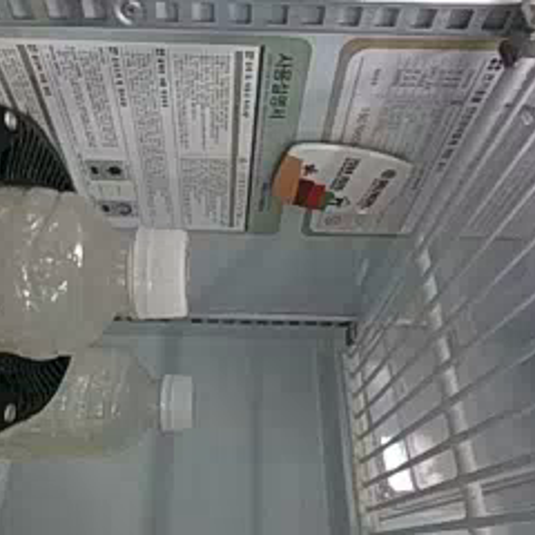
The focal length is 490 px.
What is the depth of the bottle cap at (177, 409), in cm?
25.4
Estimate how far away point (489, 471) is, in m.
0.195
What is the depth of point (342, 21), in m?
0.189
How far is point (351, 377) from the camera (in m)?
0.403
